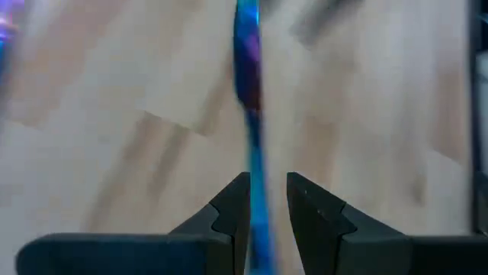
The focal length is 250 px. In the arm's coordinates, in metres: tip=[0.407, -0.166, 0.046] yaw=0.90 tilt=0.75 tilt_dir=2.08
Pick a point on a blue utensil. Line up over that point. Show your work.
Blue utensil: pixel (250, 114)
Going straight down, the gripper lands at: (228, 198)
Offset right in the image ≈ 0.017 m
Offset up in the image ≈ 0.064 m
Image right, in the arm's axes = (cos(yaw), sin(yaw)) = (cos(0.90), sin(0.90)) = (0.622, 0.783)
Image up, in the arm's axes = (-sin(yaw), cos(yaw)) = (-0.783, 0.622)
Move = offset right × image right + offset up × image up = 0.017 × (0.622, 0.783) + 0.064 × (-0.783, 0.622) = (-0.040, 0.053) m
Target = tip + move = (0.407, -0.166) + (-0.040, 0.053) = (0.367, -0.113) m
Length of the move = √((-0.040)² + 0.053²) = 0.066 m
Already lined up (within 0.02 m)? 0.066 ≥ 0.02, so no
